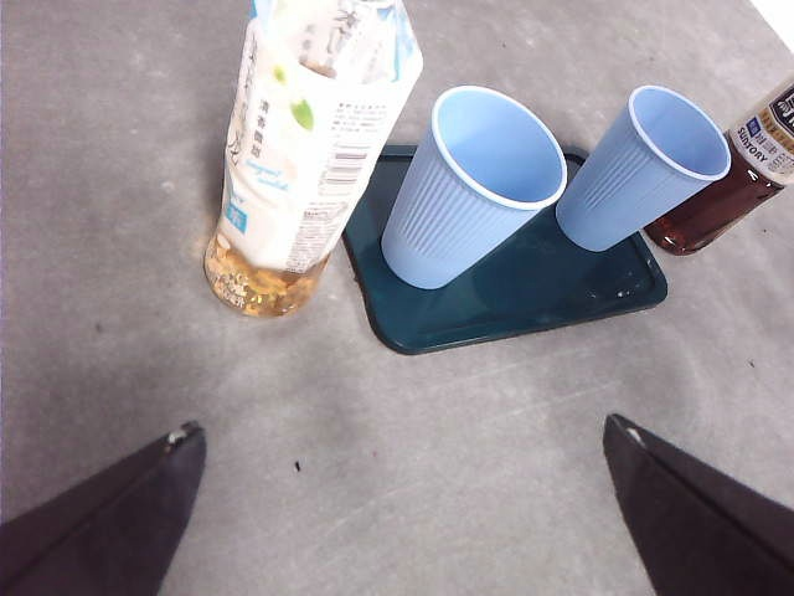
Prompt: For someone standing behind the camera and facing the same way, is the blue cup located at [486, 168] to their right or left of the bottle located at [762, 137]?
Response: Left.

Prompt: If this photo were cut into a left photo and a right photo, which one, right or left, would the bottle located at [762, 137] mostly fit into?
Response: Right.

